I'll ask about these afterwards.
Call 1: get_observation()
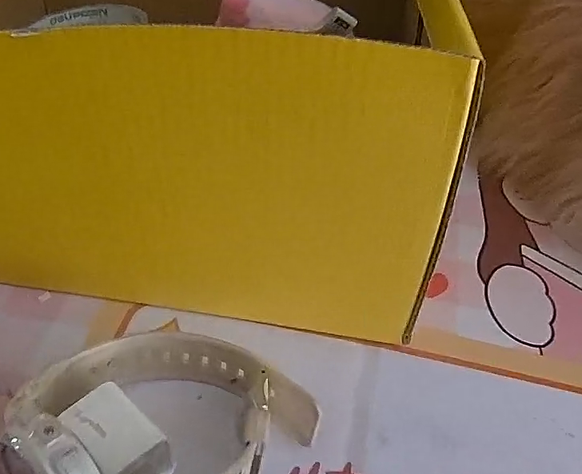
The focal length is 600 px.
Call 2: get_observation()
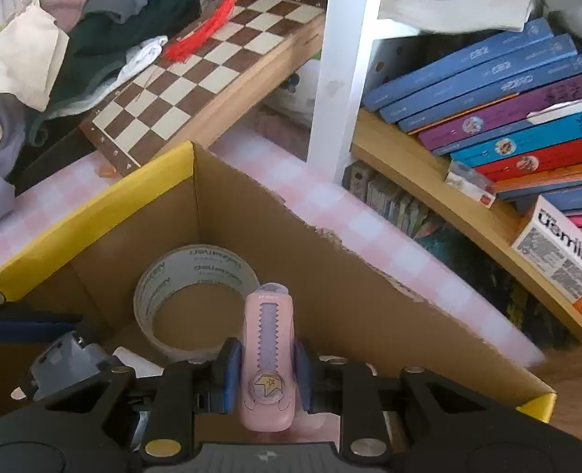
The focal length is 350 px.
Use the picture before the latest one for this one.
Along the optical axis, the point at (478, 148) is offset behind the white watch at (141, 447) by 6 inches.
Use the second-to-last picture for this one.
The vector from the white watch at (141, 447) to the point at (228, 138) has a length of 4 inches.
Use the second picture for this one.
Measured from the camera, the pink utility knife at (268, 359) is 5 inches away.
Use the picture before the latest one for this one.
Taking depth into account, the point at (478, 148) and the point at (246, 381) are 8 inches apart.
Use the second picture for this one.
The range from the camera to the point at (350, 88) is 11 inches.
